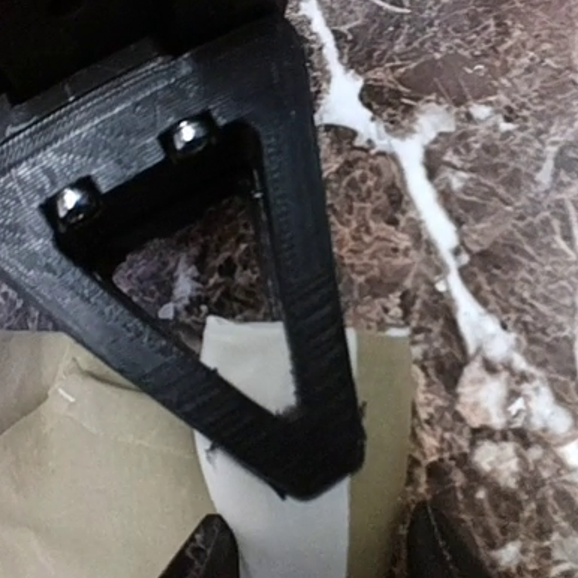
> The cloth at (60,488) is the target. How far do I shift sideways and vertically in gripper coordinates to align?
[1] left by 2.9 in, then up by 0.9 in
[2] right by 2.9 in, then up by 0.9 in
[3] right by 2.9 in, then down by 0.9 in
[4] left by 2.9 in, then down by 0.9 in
[4] left by 2.9 in, then down by 0.9 in
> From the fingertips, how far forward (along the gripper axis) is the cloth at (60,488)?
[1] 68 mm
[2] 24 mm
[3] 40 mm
[2] 24 mm
